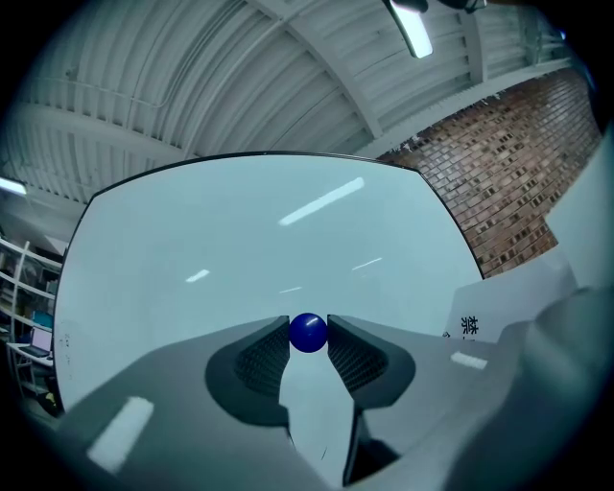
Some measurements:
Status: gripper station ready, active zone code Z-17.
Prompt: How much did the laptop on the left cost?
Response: Can't tell from the photo.

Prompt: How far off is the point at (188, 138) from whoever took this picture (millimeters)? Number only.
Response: 945

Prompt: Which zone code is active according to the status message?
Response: Zone code Z-17.

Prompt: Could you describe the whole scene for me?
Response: A fisheye view shows a gripper holding a shiny dark blue ball between its two dark ridged fingers. Behind it is a large glossy white surface reflecting the lights, with a pale beamed ceiling above. There is a brick wall on the right and shelving on the left.

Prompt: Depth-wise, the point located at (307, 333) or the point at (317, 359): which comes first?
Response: point located at (307, 333)

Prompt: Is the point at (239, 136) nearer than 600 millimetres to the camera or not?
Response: nope

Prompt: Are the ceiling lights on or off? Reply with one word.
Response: On

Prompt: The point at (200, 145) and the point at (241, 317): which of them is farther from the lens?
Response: point at (200, 145)

